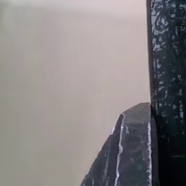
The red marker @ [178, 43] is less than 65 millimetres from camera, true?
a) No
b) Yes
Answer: a
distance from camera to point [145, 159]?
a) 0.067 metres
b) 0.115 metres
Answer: a
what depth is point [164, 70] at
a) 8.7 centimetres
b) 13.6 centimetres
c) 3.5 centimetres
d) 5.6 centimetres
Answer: a
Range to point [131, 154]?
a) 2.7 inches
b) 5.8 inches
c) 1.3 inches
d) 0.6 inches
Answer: a
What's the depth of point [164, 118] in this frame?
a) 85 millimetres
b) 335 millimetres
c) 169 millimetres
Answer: a
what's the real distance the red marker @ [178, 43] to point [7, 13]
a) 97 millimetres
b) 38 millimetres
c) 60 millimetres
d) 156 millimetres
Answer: a
